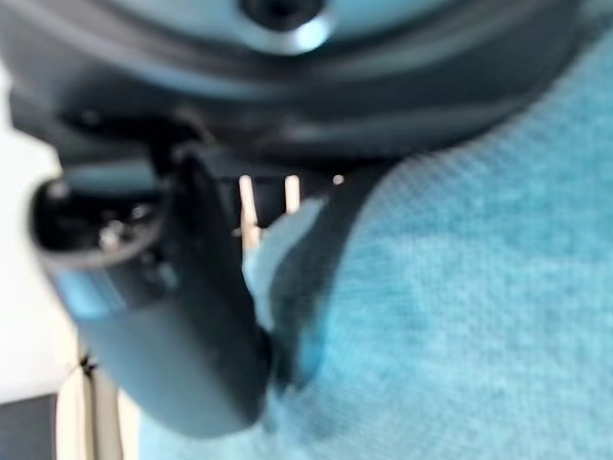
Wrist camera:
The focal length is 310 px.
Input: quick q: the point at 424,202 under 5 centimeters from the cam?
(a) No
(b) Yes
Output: a
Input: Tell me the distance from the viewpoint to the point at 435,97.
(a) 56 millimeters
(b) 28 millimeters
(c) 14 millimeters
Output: a
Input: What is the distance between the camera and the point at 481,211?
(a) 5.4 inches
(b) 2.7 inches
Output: b
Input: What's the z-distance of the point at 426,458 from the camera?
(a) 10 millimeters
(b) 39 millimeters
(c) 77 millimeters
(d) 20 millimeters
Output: c
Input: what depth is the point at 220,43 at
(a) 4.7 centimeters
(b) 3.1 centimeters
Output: a
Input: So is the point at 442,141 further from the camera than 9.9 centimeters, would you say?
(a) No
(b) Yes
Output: a
